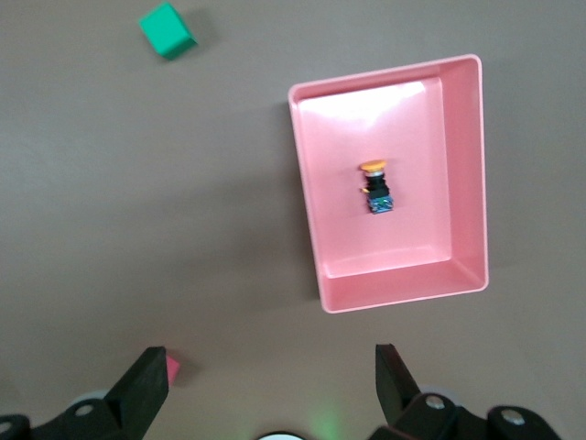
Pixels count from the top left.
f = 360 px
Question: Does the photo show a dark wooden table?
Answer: No.

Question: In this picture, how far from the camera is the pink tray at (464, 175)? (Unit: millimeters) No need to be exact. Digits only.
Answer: 516

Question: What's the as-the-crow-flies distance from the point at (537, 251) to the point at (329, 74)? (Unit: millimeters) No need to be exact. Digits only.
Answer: 457

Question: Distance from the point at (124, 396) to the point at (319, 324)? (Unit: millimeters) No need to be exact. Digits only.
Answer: 549

